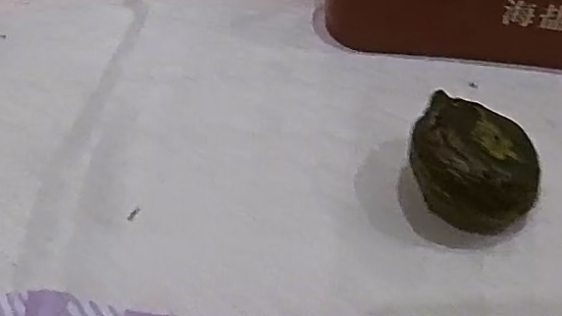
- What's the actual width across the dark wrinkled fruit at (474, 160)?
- That'd be about 0.032 m.
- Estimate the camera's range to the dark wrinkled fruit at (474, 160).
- Around 0.129 m.
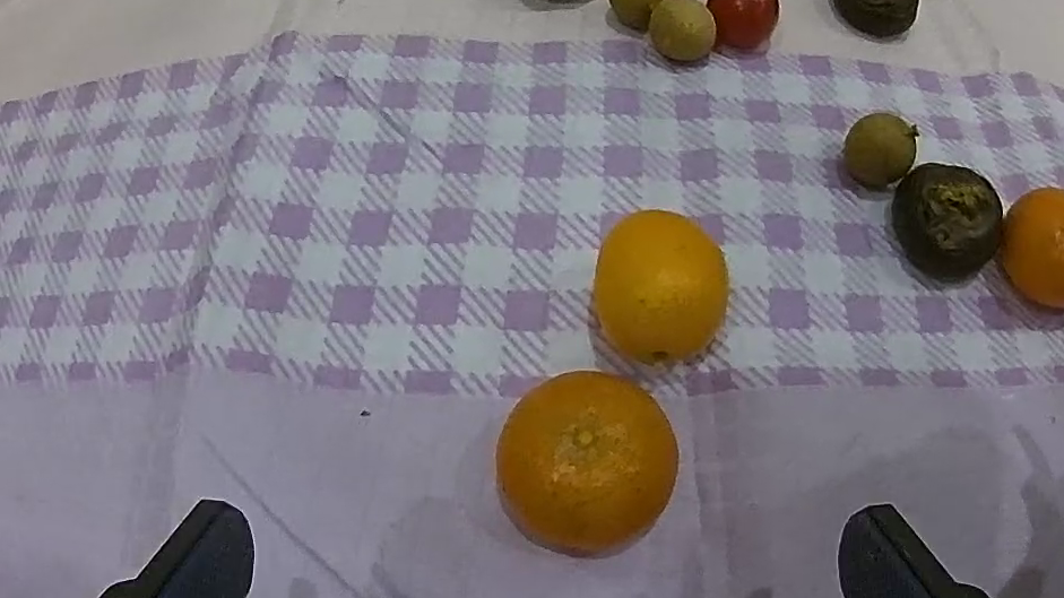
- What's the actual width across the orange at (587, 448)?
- That'd be about 0.040 m.
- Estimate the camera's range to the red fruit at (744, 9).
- Around 0.227 m.
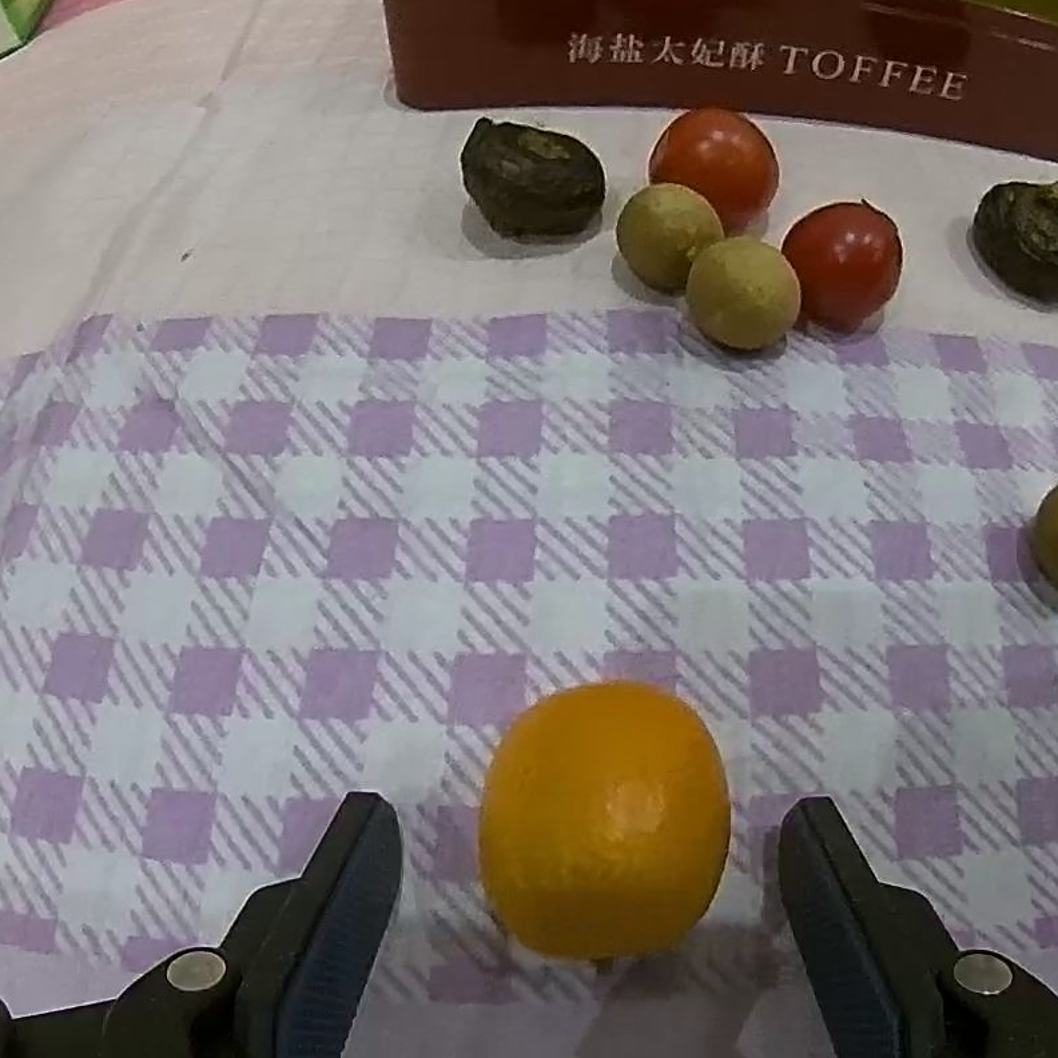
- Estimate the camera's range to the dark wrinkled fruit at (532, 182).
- Around 0.165 m.
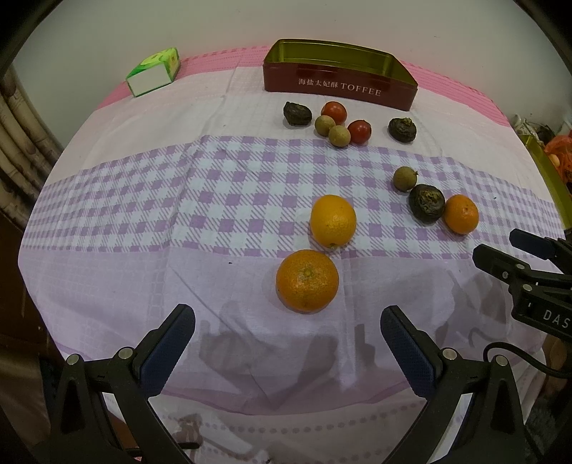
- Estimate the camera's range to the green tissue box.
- Around 0.287 m.
